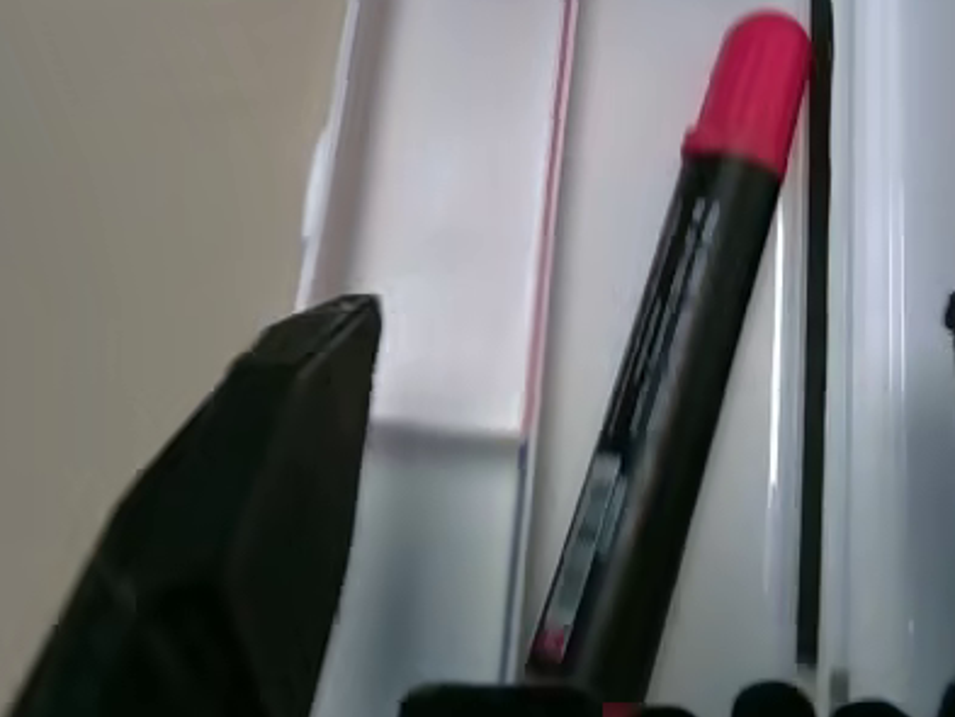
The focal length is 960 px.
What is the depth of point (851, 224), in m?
0.16
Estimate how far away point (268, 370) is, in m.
0.10
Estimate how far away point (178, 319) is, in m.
0.15
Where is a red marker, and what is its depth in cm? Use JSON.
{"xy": [606, 608], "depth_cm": 13.9}
